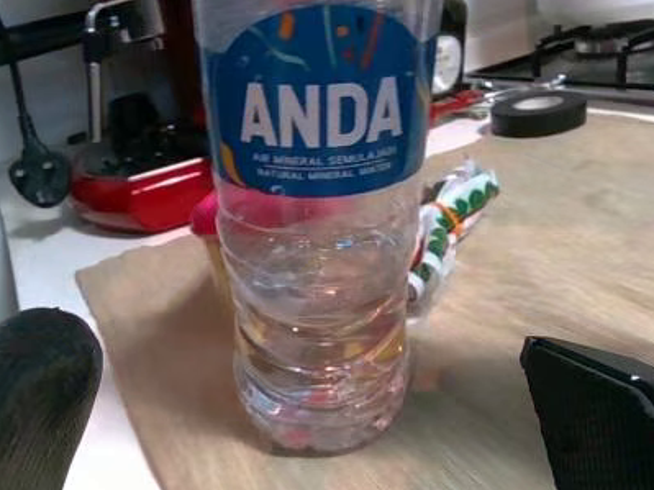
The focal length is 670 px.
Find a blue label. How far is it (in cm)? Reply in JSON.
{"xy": [320, 97], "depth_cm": 16.5}
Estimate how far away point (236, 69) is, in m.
0.17
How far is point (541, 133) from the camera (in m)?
0.50
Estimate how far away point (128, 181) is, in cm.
48.3
